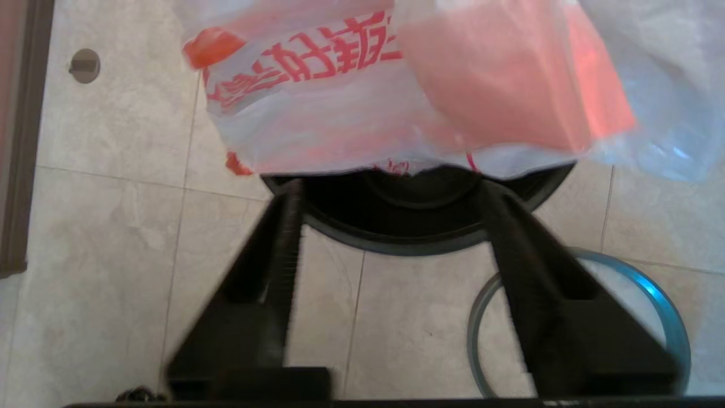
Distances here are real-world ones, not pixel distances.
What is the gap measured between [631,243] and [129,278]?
0.734 meters

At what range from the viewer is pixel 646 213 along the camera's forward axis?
0.442 metres

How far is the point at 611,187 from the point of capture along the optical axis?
17.69 inches

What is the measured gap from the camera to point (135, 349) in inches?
23.01

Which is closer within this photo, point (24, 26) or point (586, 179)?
point (586, 179)

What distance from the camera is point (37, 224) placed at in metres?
0.634

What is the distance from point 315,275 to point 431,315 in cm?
17.4

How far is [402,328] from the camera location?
0.504 m

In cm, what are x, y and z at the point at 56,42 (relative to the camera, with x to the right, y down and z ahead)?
(-52.4, -27.5, 61.5)

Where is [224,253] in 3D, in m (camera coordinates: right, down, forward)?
(-0.215, 0.075, 0.557)

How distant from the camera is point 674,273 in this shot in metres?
0.437

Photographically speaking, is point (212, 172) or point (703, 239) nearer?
point (703, 239)

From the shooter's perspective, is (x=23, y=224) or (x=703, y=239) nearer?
(x=703, y=239)

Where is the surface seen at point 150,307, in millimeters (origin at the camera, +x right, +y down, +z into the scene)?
(-345, 167, 583)

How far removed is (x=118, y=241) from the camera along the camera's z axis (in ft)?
1.961

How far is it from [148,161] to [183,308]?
241 millimetres

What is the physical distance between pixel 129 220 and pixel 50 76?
0.959 feet

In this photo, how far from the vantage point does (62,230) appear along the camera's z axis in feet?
2.040

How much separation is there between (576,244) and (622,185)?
9.1 centimetres

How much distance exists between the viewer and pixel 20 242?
2.067 ft

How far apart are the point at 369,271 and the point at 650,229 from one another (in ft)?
1.170
